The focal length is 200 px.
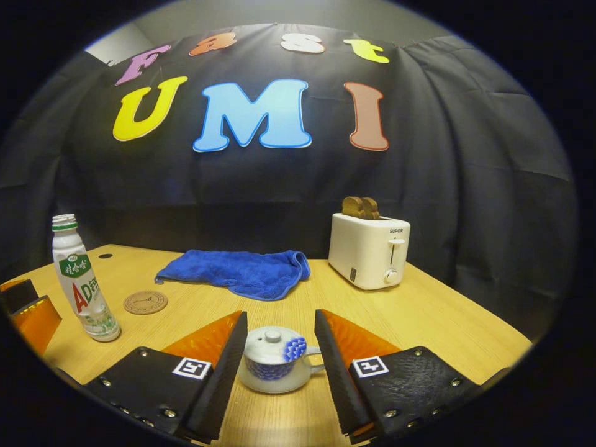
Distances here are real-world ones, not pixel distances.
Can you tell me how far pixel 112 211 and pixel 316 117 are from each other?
0.838 metres

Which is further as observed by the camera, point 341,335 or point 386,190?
point 386,190

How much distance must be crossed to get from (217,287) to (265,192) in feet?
1.116

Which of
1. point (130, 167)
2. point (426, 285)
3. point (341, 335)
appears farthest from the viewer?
point (130, 167)

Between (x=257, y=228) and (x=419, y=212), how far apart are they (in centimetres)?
57.8

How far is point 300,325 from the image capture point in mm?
264

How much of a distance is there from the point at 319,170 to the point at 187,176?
1.367 feet

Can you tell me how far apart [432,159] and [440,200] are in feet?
0.569

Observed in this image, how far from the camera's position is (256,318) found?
27.4cm

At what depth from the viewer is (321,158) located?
1.938 feet

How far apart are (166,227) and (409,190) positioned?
87.1 cm

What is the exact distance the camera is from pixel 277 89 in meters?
0.537

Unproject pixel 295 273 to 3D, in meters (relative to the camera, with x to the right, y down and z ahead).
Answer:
(-0.003, 0.129, 0.435)

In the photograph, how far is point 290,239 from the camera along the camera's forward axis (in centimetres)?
61.5

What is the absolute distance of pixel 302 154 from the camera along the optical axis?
22.85 inches

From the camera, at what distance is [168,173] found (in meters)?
0.525

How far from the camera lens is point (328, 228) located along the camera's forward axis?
626 mm

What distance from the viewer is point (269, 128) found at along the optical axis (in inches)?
21.71

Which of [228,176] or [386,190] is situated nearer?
[228,176]

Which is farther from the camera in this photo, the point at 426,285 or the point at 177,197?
the point at 177,197

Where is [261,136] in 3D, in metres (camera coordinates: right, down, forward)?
(-0.105, -0.306, 0.552)

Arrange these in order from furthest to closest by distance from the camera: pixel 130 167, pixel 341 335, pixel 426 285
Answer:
pixel 130 167 > pixel 426 285 > pixel 341 335

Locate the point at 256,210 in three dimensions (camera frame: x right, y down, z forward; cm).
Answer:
(-12.4, -4.6, 58.6)
